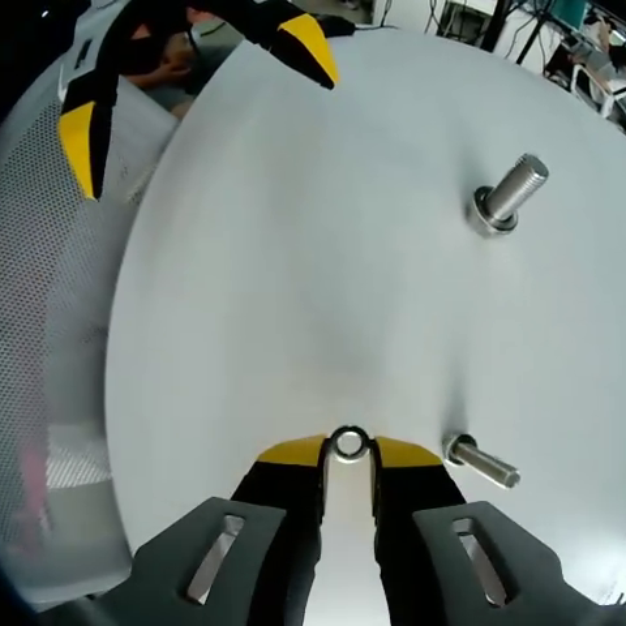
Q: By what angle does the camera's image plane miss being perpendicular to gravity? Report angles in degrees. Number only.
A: 12
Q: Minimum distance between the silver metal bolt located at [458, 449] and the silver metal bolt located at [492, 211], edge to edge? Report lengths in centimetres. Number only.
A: 12.0
